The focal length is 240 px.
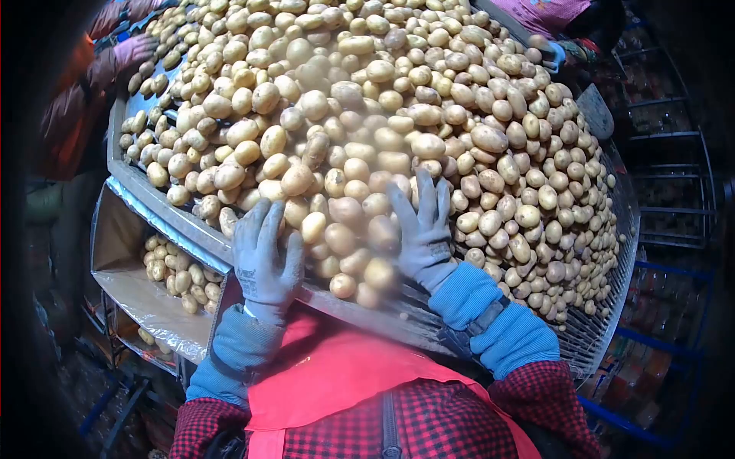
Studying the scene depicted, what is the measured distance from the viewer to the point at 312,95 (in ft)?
1.03

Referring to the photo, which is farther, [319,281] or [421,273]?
[319,281]

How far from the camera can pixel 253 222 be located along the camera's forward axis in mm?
275

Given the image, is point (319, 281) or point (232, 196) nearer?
point (232, 196)

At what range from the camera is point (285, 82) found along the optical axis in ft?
1.01

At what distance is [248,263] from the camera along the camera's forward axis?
267 millimetres

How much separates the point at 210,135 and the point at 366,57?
0.31 m

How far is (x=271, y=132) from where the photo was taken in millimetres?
303

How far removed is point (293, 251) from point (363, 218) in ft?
0.37

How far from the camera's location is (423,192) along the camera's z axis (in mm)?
321

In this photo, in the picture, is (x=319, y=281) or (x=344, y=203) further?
(x=319, y=281)

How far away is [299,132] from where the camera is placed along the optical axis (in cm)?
36.3

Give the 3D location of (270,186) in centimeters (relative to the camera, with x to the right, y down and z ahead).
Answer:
(-16.1, -7.3, 31.4)

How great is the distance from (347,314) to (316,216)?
0.515 feet

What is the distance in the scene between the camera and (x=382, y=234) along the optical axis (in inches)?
13.66

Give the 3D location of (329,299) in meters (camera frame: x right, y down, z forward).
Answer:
(-0.079, 0.097, 0.348)

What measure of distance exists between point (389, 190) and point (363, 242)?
91 millimetres

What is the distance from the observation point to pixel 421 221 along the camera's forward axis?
0.33 meters

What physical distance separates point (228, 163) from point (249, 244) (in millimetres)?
139

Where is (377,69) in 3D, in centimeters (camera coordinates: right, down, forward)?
(-0.6, -28.4, 32.8)

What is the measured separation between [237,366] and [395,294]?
300mm
